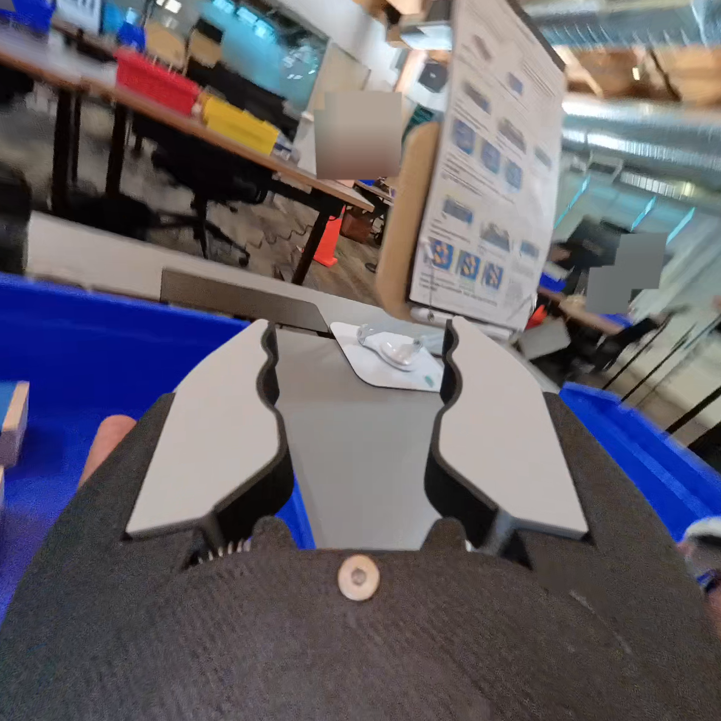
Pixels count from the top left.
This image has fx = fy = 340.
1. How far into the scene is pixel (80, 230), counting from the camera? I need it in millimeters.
486 millimeters.
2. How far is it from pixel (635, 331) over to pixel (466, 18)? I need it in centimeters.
359.2 centimeters.
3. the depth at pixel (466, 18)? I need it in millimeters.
396 millimeters.
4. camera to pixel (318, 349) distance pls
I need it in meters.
0.523 meters.
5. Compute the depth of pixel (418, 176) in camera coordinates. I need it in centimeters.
38.7 centimeters.
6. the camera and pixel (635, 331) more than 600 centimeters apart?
No.
